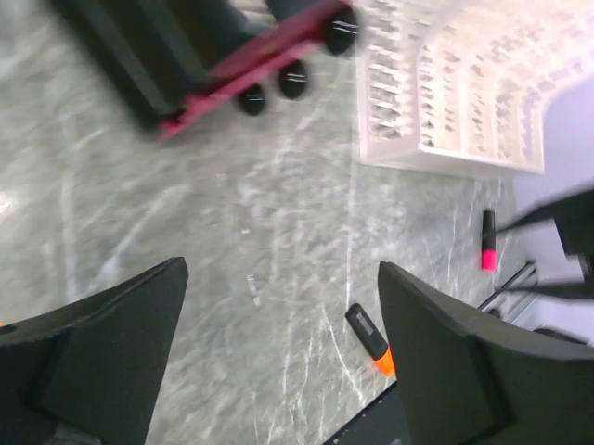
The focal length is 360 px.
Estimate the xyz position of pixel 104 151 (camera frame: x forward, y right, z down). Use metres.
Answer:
(0.279, -0.148, -0.057)

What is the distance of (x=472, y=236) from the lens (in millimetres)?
603

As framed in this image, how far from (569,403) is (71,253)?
29.5cm

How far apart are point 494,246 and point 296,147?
0.425m

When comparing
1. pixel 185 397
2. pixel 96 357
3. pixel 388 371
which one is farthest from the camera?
pixel 388 371

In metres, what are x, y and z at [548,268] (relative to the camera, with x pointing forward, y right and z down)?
(0.734, 0.515, 0.089)

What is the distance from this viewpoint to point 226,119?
1.120 feet

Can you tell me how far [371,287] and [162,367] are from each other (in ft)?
1.170

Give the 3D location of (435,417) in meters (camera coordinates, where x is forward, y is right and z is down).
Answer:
(0.088, 0.034, 0.047)

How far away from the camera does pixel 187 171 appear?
1.040 ft

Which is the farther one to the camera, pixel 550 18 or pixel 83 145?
pixel 550 18

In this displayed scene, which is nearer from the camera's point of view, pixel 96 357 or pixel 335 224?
pixel 96 357

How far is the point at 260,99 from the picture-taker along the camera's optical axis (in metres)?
0.310

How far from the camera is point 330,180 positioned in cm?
41.7

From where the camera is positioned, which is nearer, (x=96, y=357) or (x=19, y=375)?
(x=19, y=375)

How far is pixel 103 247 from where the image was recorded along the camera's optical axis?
277mm

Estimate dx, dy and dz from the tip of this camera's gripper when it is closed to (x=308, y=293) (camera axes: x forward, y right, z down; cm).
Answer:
(24.4, 2.0, 5.6)

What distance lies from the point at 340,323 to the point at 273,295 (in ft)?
0.330

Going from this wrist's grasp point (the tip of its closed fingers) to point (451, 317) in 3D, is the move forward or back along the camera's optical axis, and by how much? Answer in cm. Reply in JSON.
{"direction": "back", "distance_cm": 6.2}

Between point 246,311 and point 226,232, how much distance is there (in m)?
0.079

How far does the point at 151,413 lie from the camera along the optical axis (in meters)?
0.118

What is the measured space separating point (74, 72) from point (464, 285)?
1.899 ft

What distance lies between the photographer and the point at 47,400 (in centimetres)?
6.9

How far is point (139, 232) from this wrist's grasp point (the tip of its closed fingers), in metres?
0.188

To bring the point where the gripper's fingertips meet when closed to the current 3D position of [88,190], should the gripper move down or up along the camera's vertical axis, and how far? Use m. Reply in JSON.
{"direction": "up", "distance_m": 0.044}

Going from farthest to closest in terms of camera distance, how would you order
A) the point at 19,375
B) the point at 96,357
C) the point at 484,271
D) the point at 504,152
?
the point at 484,271 → the point at 504,152 → the point at 96,357 → the point at 19,375

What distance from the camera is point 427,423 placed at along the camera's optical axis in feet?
0.308
